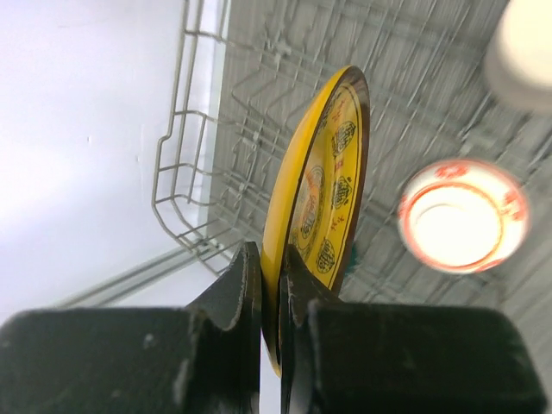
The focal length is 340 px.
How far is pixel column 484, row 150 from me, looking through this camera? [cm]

Its depth is about 30.5cm.

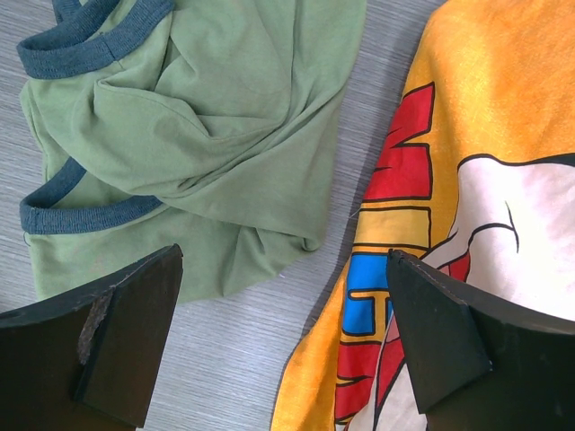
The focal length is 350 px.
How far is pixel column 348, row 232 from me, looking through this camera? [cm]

Its depth is about 27.0cm.

